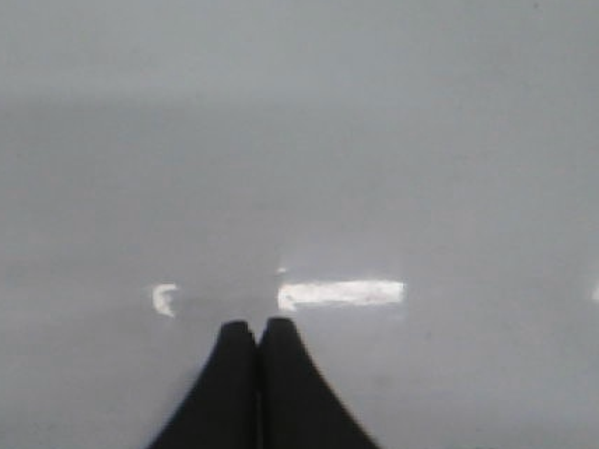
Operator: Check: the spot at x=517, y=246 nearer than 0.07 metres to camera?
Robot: No.
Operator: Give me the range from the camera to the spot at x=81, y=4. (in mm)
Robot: 150 millimetres.
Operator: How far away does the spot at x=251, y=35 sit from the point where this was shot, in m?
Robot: 0.154 metres.
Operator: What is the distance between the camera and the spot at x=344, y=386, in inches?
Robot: 6.1 inches.
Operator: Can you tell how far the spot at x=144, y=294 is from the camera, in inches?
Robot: 6.0 inches.
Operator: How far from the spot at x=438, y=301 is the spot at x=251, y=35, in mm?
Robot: 74 millimetres.
